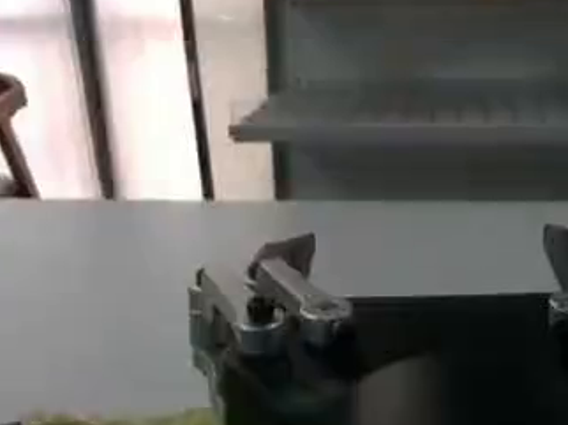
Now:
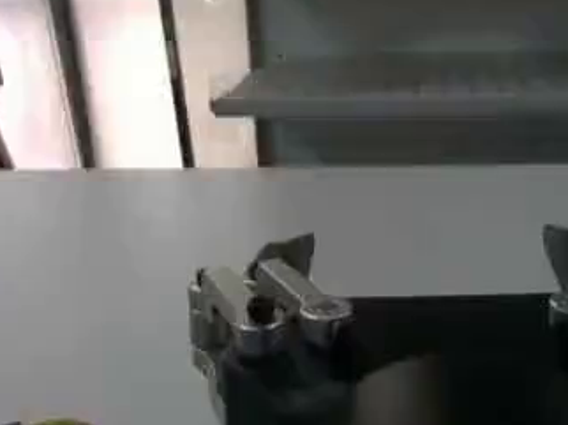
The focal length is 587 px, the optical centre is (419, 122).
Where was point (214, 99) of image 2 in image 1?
[233, 124]
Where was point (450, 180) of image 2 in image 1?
[469, 215]
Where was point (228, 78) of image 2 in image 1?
[247, 103]
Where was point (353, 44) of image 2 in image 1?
[371, 71]
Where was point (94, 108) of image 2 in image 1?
[114, 129]
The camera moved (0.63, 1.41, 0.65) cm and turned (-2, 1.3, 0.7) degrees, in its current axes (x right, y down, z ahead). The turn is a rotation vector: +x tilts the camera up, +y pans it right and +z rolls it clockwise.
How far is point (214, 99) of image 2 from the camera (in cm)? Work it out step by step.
Same point in image 1: (233, 124)
Lens distortion: small
Without the rotation = (233, 124) rotated by (2, -1.3, -0.7) degrees = (218, 106)
Disparity in y = 106 - 99 = 7 px, too small to triangulate
Estimated depth: about 121.1 cm
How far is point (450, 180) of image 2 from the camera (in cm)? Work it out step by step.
Same point in image 1: (469, 215)
Lens distortion: small
Without the rotation = (469, 215) rotated by (2, -1.3, -0.7) degrees = (456, 193)
Disparity in y = 193 - 180 = 13 px
Pixels from centre = 193 - 122 = 71 px
Depth = (focal length * move down - pixels from centre * move ahead) / disparity = (587 * 1.41 - 71 * 0.65) / 13 = (827.67 - 46.15) / 13 = 781.52 / 13 = 60.1 cm
